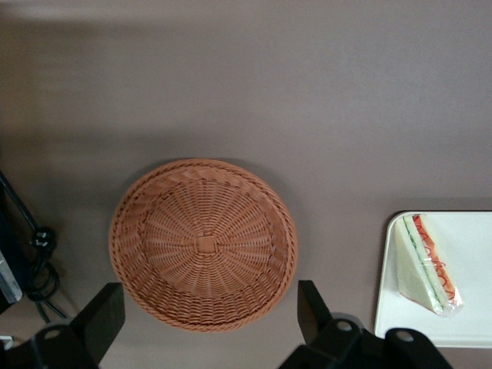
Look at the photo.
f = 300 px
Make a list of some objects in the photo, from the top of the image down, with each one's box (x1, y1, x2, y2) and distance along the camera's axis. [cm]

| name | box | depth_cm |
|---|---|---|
| brown wicker basket | [109, 159, 298, 331] | 50.4 |
| white tray | [375, 211, 492, 347] | 49.7 |
| wrapped sandwich | [395, 214, 463, 315] | 44.7 |

